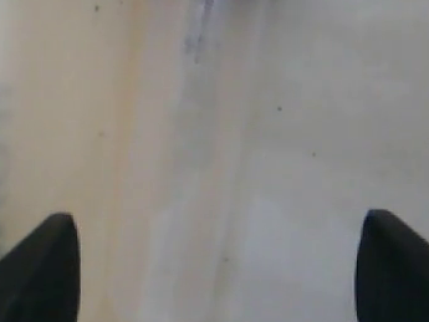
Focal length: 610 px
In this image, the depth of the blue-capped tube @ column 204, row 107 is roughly 17 cm.
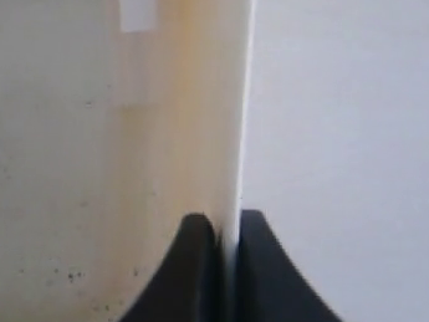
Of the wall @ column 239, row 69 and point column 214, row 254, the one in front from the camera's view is point column 214, row 254.
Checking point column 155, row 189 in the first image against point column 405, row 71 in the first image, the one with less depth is point column 405, row 71 in the first image.
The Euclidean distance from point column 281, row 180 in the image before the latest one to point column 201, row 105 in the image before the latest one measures 3 cm.
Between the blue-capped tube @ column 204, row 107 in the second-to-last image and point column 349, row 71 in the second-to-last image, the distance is 4 cm.
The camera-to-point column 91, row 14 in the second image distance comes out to 25 cm.
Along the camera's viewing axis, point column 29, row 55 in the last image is 24 cm out.
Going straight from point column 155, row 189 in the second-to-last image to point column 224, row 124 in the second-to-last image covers 3 cm.
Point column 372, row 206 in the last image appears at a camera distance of 26 cm.
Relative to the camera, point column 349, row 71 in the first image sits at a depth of 15 cm.
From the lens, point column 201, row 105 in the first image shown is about 17 cm away.
